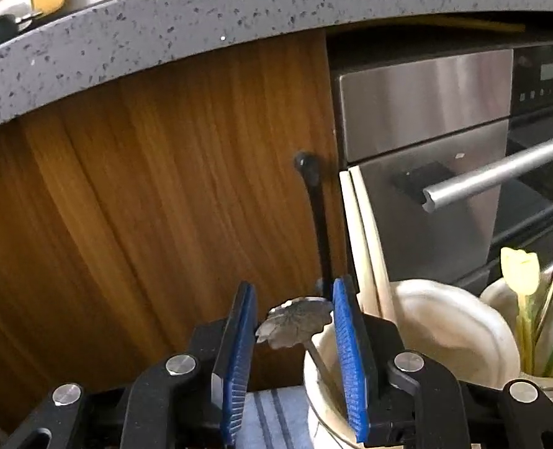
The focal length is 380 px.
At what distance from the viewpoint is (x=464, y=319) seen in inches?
5.74

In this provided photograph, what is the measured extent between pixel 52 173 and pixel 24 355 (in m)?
0.19

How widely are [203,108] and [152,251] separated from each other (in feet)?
0.38

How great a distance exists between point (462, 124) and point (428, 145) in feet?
0.14

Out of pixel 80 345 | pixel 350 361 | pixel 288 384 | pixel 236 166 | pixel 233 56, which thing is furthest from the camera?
pixel 288 384

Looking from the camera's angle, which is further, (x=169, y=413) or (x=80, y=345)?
(x=80, y=345)

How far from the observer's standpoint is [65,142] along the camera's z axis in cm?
21.9

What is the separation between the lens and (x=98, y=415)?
69 mm

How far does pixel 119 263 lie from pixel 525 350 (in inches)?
11.22

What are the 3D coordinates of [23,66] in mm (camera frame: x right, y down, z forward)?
(-141, -83, 163)

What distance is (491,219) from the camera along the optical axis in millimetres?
411

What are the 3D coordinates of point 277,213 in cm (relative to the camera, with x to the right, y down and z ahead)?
(0.0, -0.9, 30.1)

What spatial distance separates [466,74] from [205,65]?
0.745 feet

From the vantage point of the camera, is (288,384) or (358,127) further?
(288,384)

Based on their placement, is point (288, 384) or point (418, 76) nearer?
point (418, 76)

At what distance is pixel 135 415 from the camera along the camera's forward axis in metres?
0.06

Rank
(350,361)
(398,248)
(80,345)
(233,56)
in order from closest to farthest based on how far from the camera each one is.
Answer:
(350,361) → (233,56) → (80,345) → (398,248)

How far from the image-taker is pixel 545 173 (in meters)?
0.41

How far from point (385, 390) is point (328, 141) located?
232 mm

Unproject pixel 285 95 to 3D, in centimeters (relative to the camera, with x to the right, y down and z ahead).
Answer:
(0.6, -8.9, 25.4)

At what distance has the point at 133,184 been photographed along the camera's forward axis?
250 mm

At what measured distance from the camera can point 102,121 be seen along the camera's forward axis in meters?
0.22

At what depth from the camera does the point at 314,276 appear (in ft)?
1.15
